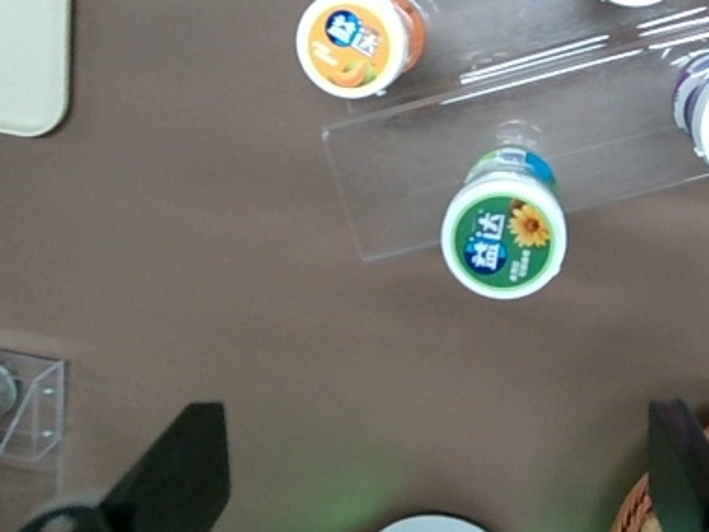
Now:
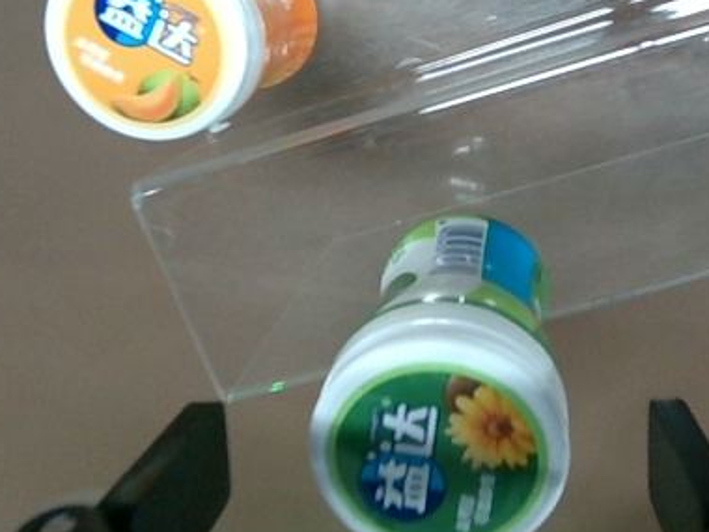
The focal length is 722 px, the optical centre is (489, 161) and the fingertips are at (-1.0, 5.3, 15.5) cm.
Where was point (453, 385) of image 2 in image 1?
[512, 203]
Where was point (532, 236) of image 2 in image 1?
[549, 163]
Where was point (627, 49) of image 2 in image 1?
[606, 58]
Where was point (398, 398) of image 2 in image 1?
[486, 209]
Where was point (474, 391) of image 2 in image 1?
[522, 206]
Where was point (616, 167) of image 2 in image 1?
[598, 124]
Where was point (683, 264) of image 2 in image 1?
[636, 182]
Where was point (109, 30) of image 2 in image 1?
[331, 38]
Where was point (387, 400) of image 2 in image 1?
[481, 210]
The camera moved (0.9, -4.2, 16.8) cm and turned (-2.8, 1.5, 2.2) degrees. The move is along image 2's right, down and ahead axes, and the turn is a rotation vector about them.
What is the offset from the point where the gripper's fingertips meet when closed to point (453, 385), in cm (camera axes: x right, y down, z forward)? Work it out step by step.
Same point in image 1: (512, 203)
Lens distortion: small
With the camera's turn undone = (512, 203) rotated by (2.8, -1.5, -2.2) degrees = (494, 167)
Parallax in y = 167 - 385 = -218 px
Pixels from centre = 167 - 161 = 6 px
Depth = (focal length * move down - pixels from centre * move ahead) / parallax = (722 * (-4.2) - 6 * 16.8) / (-218) = (-3032.4 - 100.8) / (-218) = -3133.2 / (-218) = 14.4 cm
Right of the camera = (x - centre x) * depth / focal length = (453 - 489) * 14.4 / 722 = -0.7 cm
Down from the camera = (y - centre y) * depth / focal length = (385 - 161) * 14.4 / 722 = 4.5 cm
Offset = (right, down, depth) - fingertips = (-0.7, 4.5, 14.4) - (-1.0, 5.3, 15.5) = (0.3, -0.8, -1.1) cm
If I closed now, would that point be between the fingertips? yes
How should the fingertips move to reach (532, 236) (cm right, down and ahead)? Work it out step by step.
Same point in image 1: (549, 163)
Lens distortion: small
With the camera's turn undone = (549, 163) rotated by (2.8, -1.5, -2.2) degrees = (529, 126)
Parallax in y = 126 - 236 = -110 px
Pixels from centre = 126 - 161 = -35 px
Depth = (focal length * move down - pixels from centre * move ahead) / parallax = (722 * (-4.2) - (-35) * 16.8) / (-110) = (-3032.4 - (-588)) / (-110) = -2444.4 / (-110) = 22.2 cm
Right of the camera = (x - centre x) * depth / focal length = (532 - 489) * 22.2 / 722 = 1.3 cm
Down from the camera = (y - centre y) * depth / focal length = (236 - 161) * 22.2 / 722 = 2.3 cm
Offset = (right, down, depth) - fingertips = (1.3, 2.3, 22.2) - (-1.0, 5.3, 15.5) = (2.3, -3.0, 6.7) cm
If I closed now, would that point be between the fingertips? no
